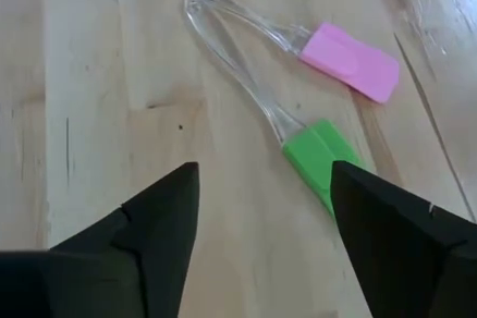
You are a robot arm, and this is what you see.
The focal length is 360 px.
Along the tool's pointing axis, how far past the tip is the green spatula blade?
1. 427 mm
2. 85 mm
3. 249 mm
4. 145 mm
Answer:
2. 85 mm
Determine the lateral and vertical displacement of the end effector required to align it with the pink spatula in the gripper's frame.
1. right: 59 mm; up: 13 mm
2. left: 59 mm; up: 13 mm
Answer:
1. right: 59 mm; up: 13 mm
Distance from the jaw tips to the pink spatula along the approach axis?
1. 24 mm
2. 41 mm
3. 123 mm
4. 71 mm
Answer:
3. 123 mm
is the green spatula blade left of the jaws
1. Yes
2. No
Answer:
2. No
